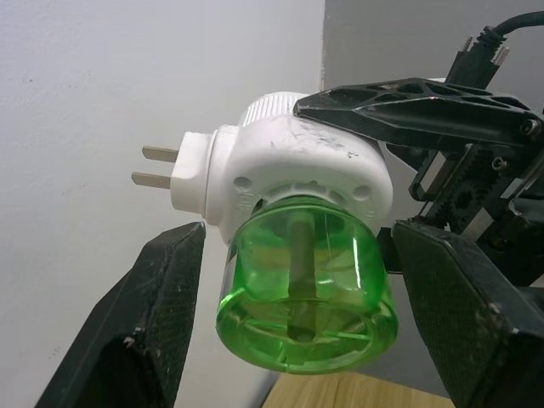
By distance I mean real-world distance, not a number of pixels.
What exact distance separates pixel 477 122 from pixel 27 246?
0.238m

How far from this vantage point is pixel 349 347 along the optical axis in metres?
0.090

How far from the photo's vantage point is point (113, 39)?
0.247m

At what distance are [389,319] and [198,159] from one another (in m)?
0.070

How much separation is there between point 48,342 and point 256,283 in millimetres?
210

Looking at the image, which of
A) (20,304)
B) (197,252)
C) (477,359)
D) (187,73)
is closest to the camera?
(477,359)

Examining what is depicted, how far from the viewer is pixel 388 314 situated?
0.079m

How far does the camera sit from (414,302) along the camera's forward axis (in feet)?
0.306

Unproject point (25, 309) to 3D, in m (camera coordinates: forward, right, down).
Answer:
(0.202, -0.150, 0.065)

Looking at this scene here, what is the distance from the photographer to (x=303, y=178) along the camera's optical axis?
96 millimetres

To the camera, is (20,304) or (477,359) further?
(20,304)

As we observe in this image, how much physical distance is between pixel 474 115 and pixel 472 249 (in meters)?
0.050

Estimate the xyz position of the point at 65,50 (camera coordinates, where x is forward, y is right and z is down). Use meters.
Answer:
(0.211, -0.131, -0.097)

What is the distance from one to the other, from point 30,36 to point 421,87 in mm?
212

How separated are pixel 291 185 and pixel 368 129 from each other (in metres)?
0.028

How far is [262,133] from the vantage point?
0.322 ft

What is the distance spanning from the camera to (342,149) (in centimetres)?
9.4

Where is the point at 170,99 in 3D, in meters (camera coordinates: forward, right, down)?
(0.315, -0.095, -0.098)

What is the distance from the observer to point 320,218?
0.087 meters

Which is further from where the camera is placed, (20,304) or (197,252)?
(20,304)

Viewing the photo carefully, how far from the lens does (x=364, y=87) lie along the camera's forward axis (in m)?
0.105

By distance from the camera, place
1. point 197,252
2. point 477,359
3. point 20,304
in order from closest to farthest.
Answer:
point 477,359
point 197,252
point 20,304
